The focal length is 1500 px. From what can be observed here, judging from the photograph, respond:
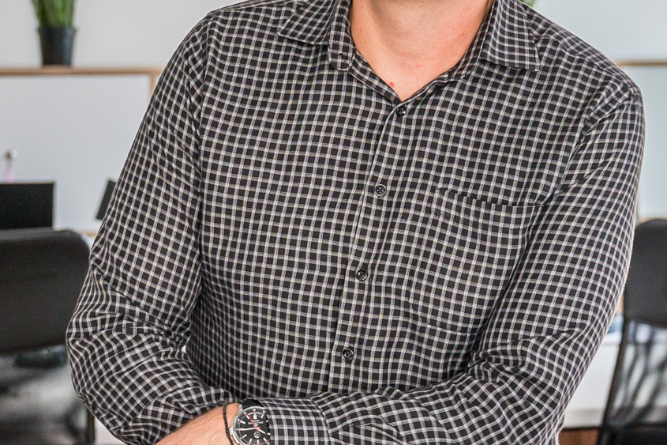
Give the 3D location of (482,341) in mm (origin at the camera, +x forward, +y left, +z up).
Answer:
(1639, -160, -127)

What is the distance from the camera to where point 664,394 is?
3.29 meters

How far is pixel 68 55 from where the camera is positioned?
5.45m

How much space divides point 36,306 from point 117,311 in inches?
47.9

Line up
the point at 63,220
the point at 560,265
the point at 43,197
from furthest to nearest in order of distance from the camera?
the point at 63,220 > the point at 43,197 > the point at 560,265

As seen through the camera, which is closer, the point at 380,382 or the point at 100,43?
the point at 380,382

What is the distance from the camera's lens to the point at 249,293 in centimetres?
167

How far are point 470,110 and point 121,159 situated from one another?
389cm

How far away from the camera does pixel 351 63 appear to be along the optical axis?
171 centimetres

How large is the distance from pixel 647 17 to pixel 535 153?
4798 mm

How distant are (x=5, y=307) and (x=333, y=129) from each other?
4.19ft

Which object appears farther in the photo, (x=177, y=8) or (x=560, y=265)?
(x=177, y=8)

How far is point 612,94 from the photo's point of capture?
66.2 inches

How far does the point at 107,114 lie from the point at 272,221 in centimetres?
388

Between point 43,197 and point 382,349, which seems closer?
point 382,349

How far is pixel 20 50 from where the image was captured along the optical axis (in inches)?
223

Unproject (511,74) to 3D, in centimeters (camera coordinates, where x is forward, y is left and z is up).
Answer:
(171, -20, 17)

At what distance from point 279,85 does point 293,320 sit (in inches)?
10.5

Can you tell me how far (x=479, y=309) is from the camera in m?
1.66

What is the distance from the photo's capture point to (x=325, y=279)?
166 centimetres

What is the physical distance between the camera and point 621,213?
1.65 metres

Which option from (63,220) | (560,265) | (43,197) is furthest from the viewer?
(63,220)

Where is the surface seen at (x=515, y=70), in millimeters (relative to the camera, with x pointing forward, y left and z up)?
(1712, -205, 172)
